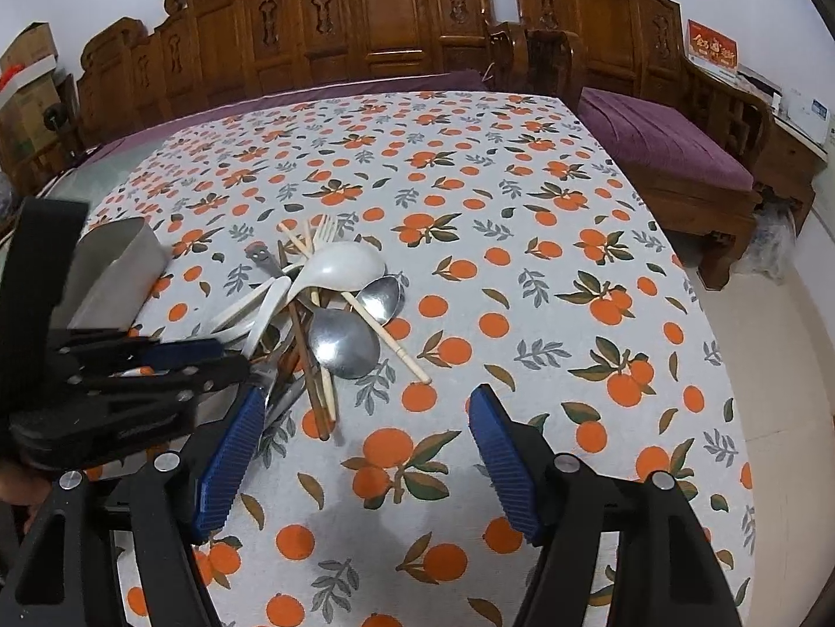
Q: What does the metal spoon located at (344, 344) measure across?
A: 4.9 cm.
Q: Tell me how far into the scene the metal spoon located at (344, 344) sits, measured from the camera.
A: 23.1 cm.
